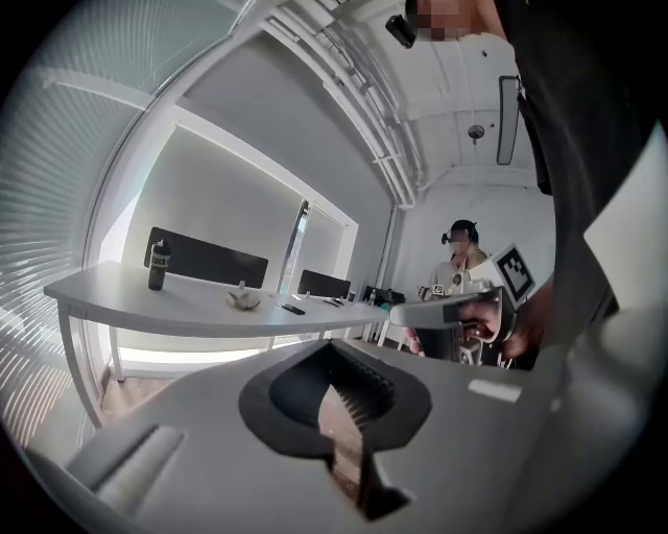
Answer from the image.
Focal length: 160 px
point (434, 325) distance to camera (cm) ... 13.2
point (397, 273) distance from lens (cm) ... 317.4
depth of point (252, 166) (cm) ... 112.3
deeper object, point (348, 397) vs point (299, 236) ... point (299, 236)
